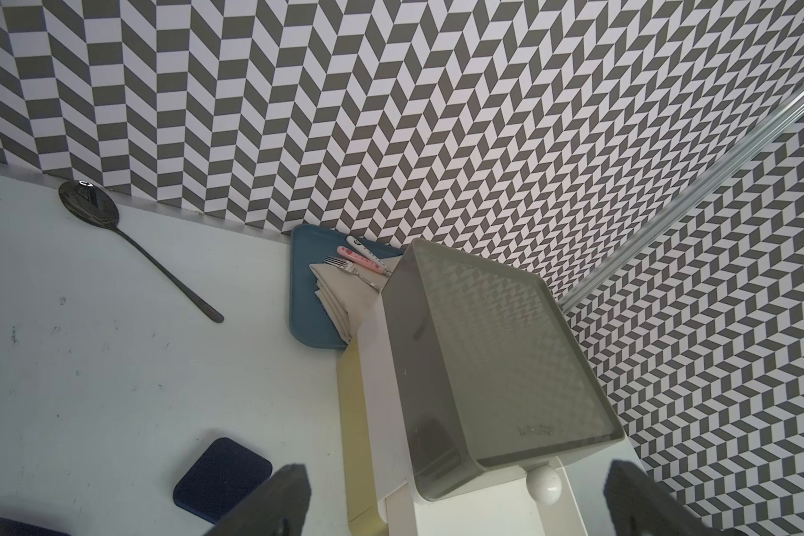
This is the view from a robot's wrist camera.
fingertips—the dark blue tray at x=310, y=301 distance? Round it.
15 inches
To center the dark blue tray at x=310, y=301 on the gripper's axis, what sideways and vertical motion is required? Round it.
left 7 inches, then down 5 inches
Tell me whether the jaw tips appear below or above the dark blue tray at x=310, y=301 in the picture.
below
